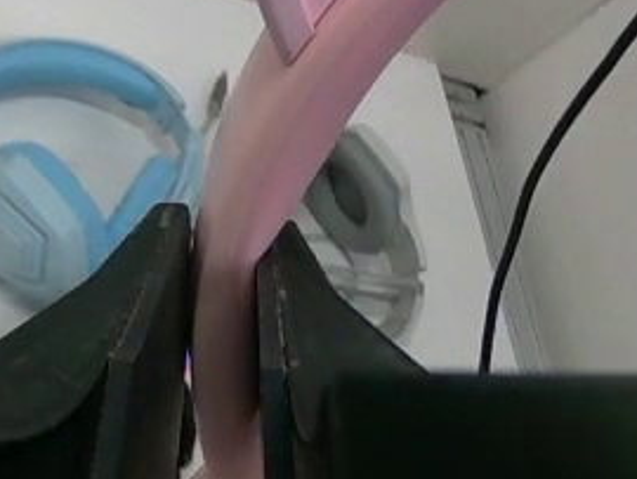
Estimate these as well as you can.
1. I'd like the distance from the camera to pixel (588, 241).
99.9 cm.
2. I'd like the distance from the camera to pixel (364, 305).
82.8 cm.
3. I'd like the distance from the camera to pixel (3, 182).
57.6 cm.
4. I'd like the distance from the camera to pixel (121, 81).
72.7 cm.
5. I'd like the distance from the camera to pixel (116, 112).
76.1 cm.
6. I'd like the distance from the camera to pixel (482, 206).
103.6 cm.
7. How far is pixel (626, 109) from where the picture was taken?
98.9 cm.
